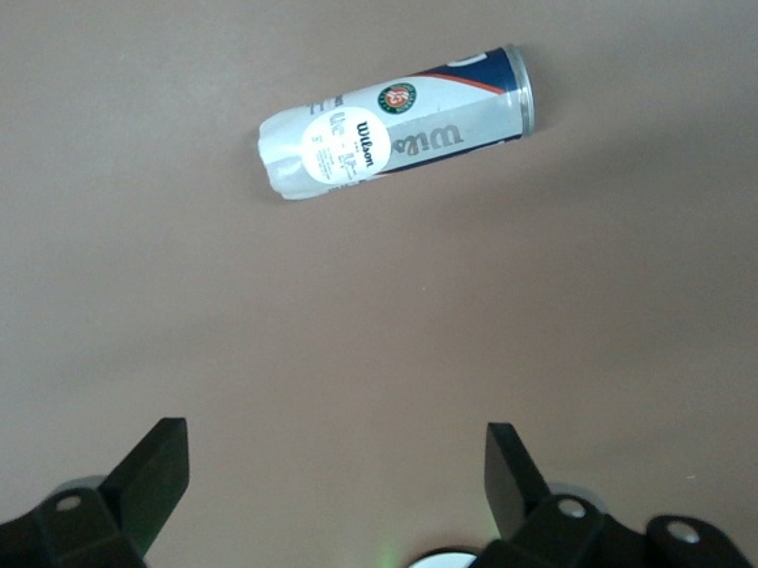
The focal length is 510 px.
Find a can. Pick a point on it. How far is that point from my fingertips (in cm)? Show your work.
Where the fingertips would meet: at (338, 451), depth ≈ 16.4 cm
Can: at (465, 105), depth ≈ 38.0 cm
Ahead = object depth - fingertip depth = 38.0 - 16.4 = 21.6 cm
Right of the fingertips ≈ 8.2 cm
Down from the fingertips ≈ -17.9 cm
Distance = √(ahead² + right² + down²) = √(21.6² + 8.2² + (-17.9)²) = 29.2 cm
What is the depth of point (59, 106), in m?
0.461
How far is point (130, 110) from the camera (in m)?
0.461
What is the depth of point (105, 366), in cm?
55.2
